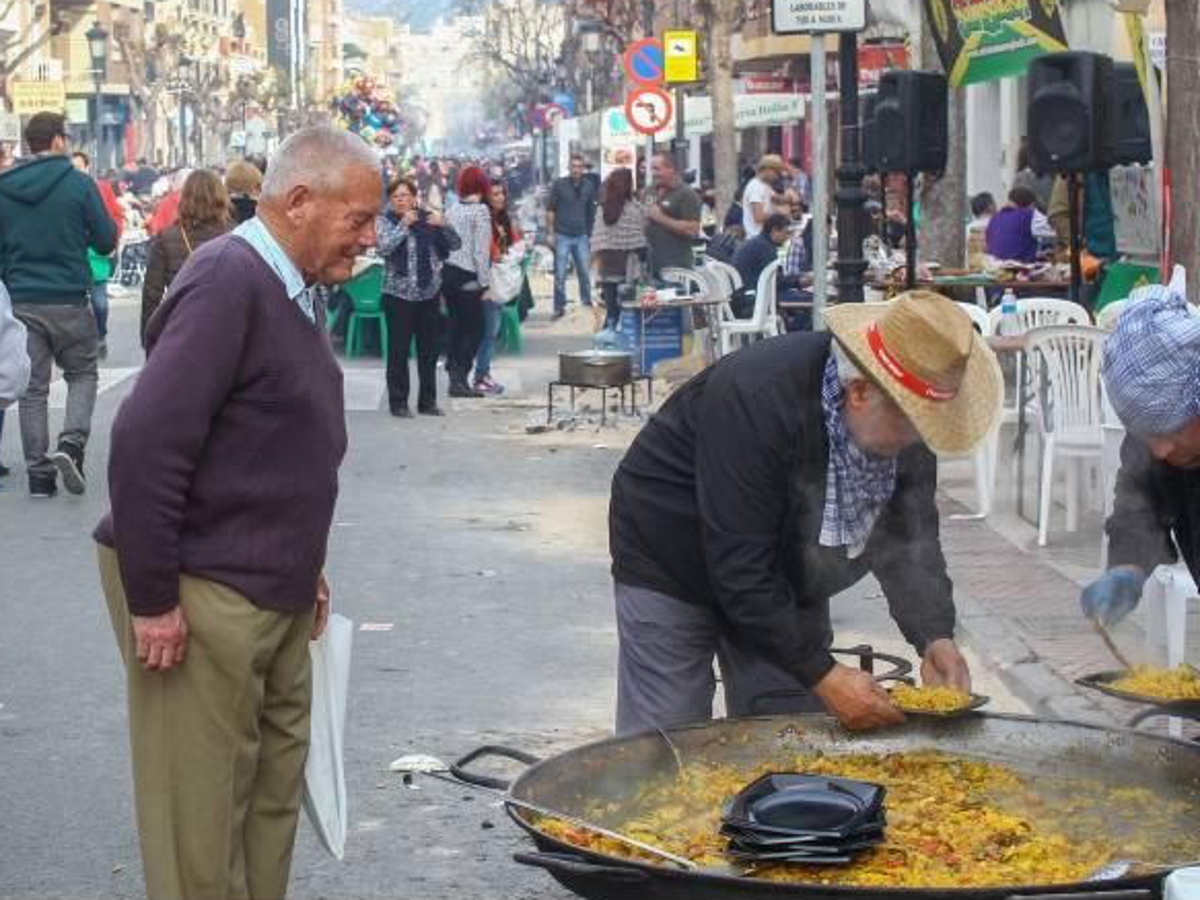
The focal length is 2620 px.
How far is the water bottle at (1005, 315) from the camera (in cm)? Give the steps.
Endpoints: (1008, 289), (1004, 336)
True size ~ 27.2 cm
Apparent size = sqrt((1008 - 1004)**2 + (336 - 289)**2) = 47 px
Distance from the camera = focal length * true size / apparent size = 2620 * 27.2 / 47 = 1516.3 cm
